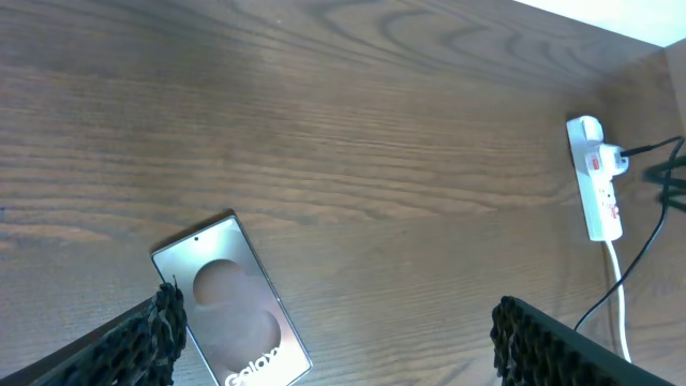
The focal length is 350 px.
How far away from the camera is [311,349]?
340 millimetres

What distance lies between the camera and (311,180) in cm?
37.0

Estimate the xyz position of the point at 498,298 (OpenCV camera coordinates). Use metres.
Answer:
(0.202, 0.139, 0.457)

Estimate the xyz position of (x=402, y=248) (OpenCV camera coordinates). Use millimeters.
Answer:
(66, 64, 405)

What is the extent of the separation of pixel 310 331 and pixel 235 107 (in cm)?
23.4

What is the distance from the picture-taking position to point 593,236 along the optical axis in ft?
1.837

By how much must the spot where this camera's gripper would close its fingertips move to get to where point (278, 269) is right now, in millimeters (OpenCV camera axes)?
(-65, 40, 244)

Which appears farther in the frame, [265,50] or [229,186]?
[265,50]

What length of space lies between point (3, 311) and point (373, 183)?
33.2 cm

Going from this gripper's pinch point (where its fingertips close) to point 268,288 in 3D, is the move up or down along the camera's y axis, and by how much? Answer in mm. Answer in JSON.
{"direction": "down", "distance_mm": 55}

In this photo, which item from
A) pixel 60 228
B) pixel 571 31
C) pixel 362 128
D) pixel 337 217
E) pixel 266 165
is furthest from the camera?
pixel 571 31

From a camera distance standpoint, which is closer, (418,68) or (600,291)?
(418,68)

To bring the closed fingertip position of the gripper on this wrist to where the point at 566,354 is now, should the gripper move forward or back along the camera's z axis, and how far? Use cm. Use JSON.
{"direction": "back", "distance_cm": 2.9}

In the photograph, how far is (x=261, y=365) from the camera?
12.20 inches

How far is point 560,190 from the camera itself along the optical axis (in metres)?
0.553

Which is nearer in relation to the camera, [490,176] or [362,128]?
[362,128]

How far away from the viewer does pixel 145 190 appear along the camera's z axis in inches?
11.83

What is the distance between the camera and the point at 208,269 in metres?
0.303

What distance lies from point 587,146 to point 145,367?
2.169 ft

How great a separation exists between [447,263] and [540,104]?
333 millimetres

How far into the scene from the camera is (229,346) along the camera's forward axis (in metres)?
0.302

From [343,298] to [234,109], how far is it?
0.222 metres

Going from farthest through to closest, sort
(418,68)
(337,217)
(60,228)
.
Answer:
(418,68) > (337,217) > (60,228)

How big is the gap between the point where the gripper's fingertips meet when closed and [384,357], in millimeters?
314

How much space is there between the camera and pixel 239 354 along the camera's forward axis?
0.997 ft

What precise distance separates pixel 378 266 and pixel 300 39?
270 millimetres

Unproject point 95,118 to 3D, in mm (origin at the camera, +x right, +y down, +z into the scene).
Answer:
(-213, -64, 293)
